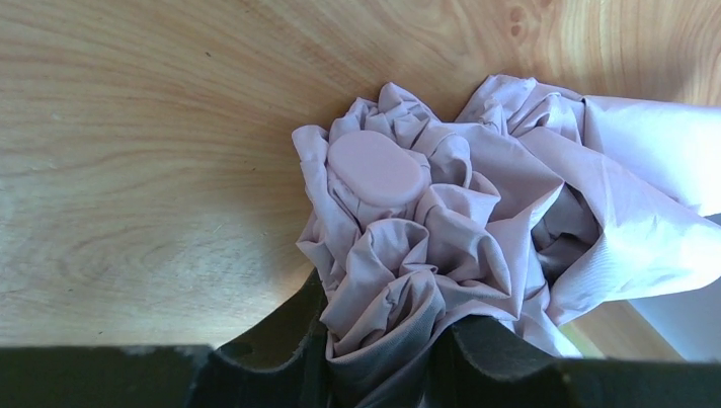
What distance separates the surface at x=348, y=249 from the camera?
9.6 centimeters
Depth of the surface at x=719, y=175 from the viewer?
15.7 centimeters
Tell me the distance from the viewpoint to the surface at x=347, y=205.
9.5 centimeters
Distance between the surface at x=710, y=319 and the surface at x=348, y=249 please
75.6 centimeters
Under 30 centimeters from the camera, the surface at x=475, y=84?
yes
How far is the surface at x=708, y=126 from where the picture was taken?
15.2 centimeters
